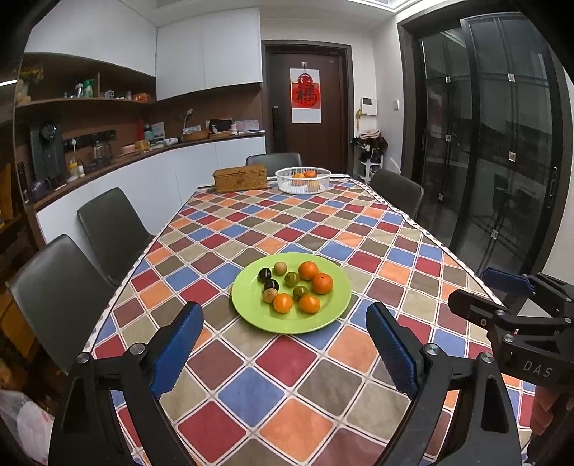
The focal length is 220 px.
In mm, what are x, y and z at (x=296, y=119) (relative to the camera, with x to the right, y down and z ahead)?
(138, -1385, 2184)

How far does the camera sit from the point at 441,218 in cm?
151.4

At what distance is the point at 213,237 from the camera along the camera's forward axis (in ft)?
2.048

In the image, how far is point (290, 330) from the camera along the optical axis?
0.315m

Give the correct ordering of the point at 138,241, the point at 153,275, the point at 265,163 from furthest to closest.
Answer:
the point at 265,163, the point at 138,241, the point at 153,275

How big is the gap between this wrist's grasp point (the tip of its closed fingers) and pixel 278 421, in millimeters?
198

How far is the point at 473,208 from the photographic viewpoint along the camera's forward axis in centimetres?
108.3

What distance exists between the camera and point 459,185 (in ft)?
4.050

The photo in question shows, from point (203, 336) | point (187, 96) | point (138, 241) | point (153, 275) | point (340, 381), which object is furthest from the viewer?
point (187, 96)

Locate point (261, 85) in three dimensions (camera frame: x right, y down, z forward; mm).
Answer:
(-217, -1486, 1673)

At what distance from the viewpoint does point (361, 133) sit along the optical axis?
2103 mm

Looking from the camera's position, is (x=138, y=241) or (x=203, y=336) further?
(x=138, y=241)

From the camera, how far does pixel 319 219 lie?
2.293ft

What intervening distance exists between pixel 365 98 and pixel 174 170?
213.3 centimetres

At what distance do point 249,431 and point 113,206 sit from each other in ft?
3.768

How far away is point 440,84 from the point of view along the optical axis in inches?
42.70

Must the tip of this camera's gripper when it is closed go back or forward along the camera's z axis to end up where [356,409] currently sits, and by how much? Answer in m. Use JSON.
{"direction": "forward", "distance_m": 0.080}

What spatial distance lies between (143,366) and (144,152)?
1.973 m

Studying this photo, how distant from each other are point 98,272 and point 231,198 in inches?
26.13

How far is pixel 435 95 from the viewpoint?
119.6cm

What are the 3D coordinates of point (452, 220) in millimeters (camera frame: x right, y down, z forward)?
(1330, -186, 1375)

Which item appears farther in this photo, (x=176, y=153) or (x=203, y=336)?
(x=176, y=153)

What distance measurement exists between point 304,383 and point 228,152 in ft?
6.565

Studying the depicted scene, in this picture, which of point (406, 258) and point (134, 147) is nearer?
point (406, 258)

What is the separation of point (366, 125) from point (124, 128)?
250.4 centimetres

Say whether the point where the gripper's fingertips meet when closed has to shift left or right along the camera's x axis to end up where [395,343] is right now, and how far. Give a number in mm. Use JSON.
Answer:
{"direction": "right", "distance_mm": 48}

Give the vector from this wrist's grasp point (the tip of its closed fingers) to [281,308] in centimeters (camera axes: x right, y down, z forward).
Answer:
(-0.5, 7.2, 22.0)
